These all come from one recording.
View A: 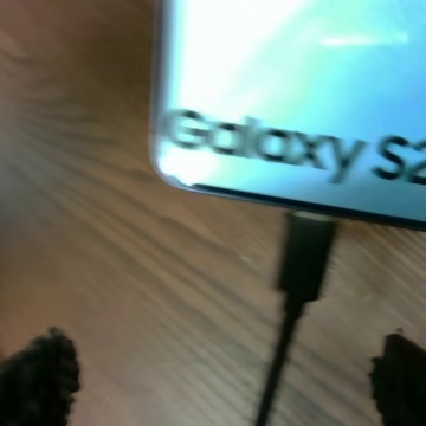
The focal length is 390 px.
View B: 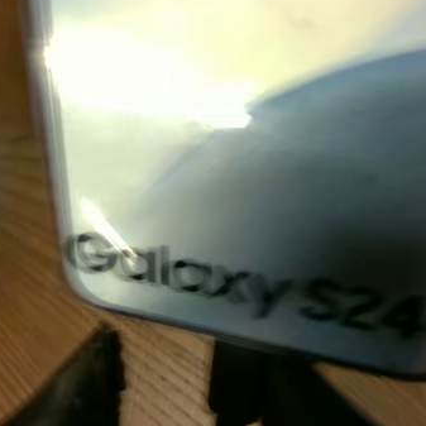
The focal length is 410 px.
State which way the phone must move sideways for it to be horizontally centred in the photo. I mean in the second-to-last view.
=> Left
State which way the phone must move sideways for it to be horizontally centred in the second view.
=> Left
